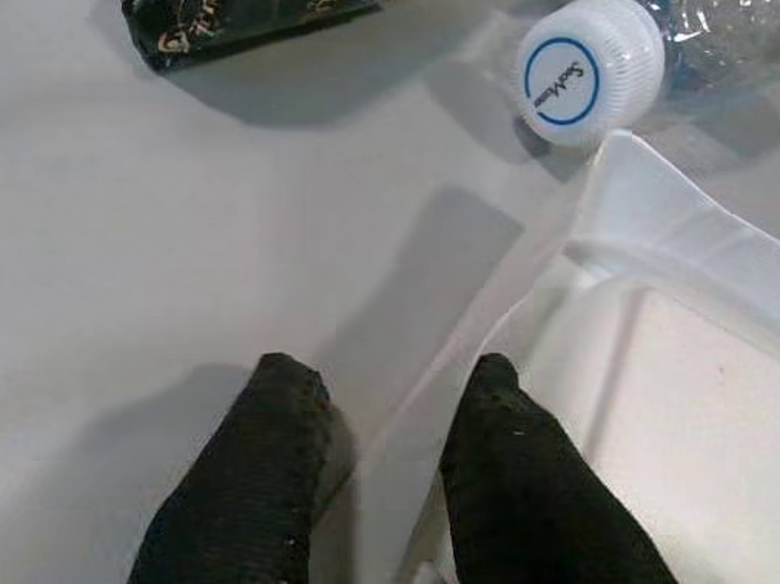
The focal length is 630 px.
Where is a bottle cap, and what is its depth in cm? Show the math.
Location: (591, 60)
Edges: (560, 10), (619, 127)
Span in pixels = sqrt((619 - 560)**2 + (127 - 10)**2) = 131 px
True span ~ 3.1 cm
Distance from the camera = focal length * true span / span in pixels = 630 * 3.1 / 131 = 14.9 cm
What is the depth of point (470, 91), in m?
0.174
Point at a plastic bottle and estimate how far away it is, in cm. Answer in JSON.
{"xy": [686, 37], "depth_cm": 16.6}
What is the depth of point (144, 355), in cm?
11.0
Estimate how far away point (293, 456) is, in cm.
7.0
